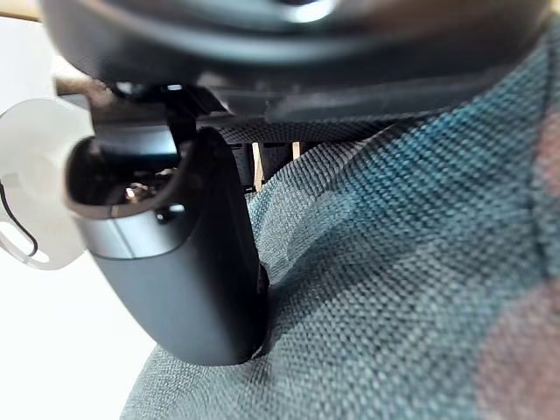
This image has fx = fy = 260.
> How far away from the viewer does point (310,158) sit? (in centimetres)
9.0 cm
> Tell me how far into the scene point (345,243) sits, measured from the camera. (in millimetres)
68 mm
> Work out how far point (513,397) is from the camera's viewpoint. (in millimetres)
40 mm
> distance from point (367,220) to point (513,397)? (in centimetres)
4.1 cm
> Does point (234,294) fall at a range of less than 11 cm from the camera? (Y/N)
Y
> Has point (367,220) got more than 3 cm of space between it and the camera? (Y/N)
Y
